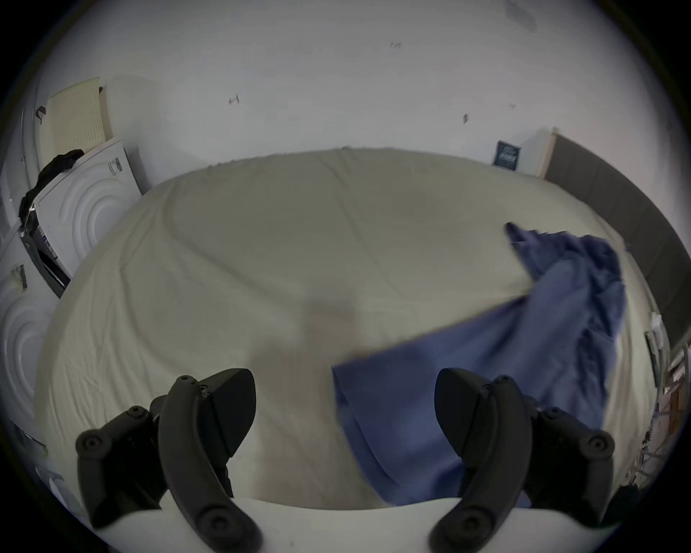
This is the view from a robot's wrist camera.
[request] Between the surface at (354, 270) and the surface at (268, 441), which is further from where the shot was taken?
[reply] the surface at (354, 270)
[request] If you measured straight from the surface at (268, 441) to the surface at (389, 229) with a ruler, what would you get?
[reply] roughly 10.7 inches
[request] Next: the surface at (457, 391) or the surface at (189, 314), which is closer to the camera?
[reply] the surface at (457, 391)
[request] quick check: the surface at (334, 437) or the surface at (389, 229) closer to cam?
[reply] the surface at (334, 437)
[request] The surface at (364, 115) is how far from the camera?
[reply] roughly 25.3 inches
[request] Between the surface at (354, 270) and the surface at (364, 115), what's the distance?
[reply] roughly 30.3 inches
